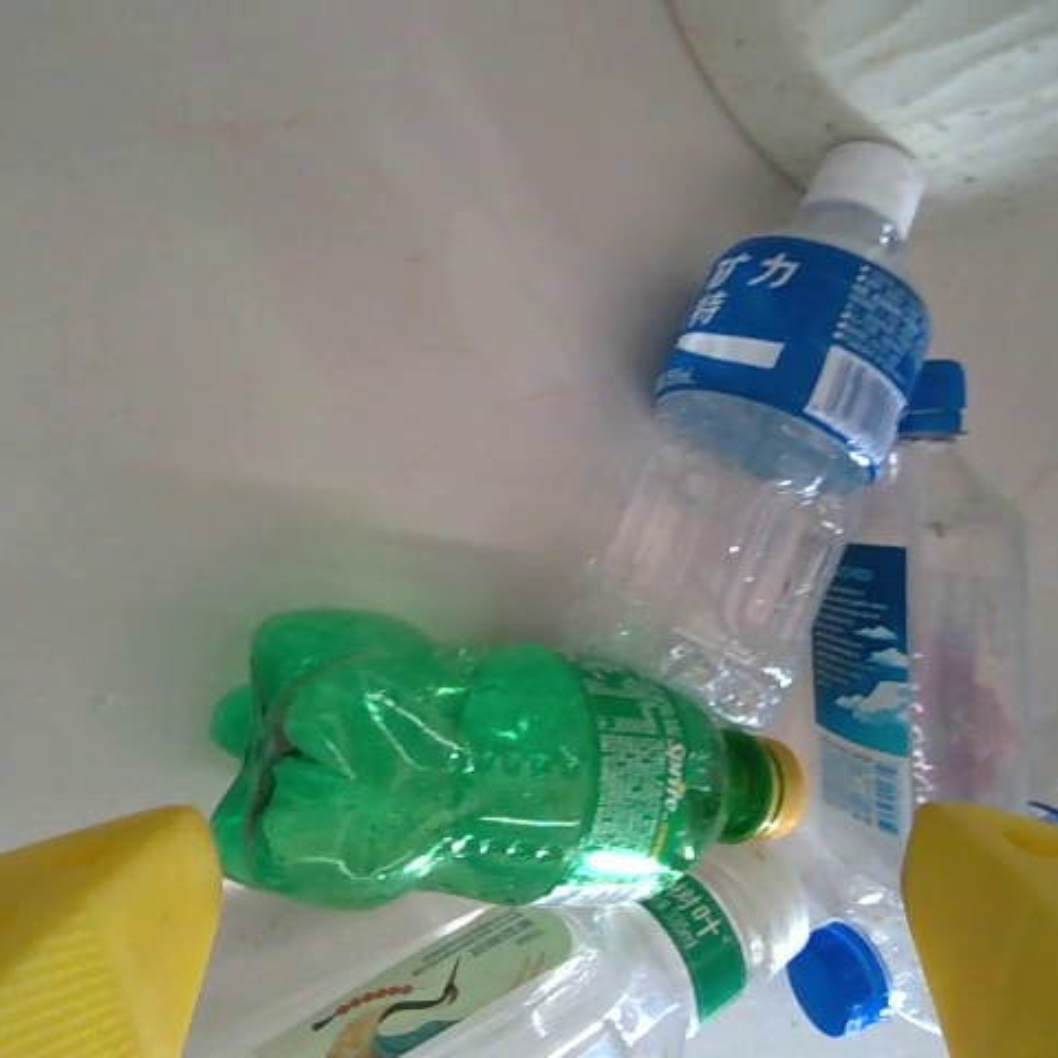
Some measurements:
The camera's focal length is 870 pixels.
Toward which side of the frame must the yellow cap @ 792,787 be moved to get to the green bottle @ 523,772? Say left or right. left
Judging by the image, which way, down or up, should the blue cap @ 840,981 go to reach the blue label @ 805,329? up
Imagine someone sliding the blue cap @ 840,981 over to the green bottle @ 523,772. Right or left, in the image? left
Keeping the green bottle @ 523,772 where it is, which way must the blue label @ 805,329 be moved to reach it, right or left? left
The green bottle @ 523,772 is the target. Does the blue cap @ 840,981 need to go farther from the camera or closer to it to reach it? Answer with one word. closer
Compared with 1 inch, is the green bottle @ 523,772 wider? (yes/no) yes
